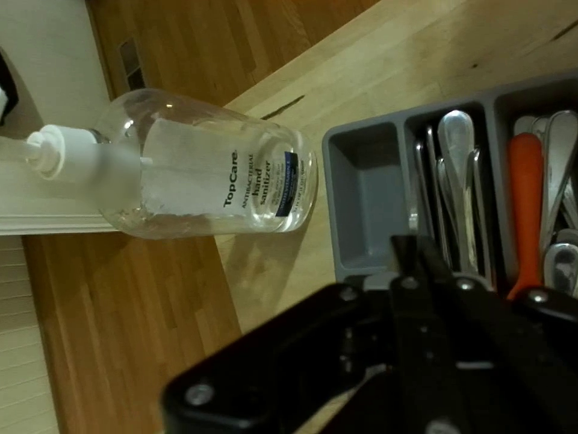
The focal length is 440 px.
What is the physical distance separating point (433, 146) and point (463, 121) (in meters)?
0.03

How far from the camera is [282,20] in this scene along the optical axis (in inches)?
60.70

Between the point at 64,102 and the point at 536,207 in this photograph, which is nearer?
the point at 536,207

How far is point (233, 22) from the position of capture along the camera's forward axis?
5.464 ft

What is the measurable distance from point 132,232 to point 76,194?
1577 mm

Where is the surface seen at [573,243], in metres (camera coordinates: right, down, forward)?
(0.191, 0.018, 0.281)

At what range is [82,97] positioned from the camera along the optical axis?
1954 mm

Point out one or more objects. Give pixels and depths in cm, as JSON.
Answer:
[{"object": "knife", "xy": [412, 210], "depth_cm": 32.4}, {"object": "orange-handled utensil", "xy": [524, 205], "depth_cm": 29.6}]

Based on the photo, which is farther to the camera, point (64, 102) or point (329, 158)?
point (64, 102)

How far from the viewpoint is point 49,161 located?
0.783 feet

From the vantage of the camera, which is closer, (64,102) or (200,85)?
(200,85)

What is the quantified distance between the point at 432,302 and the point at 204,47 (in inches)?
70.92

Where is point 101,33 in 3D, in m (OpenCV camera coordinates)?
(-0.854, -0.842, 2.117)

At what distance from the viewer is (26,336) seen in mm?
2297

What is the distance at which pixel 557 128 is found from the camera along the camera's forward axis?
29.3 centimetres

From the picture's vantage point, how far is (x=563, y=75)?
0.27 metres

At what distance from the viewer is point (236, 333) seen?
5.334ft

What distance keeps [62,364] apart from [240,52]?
1.71 meters
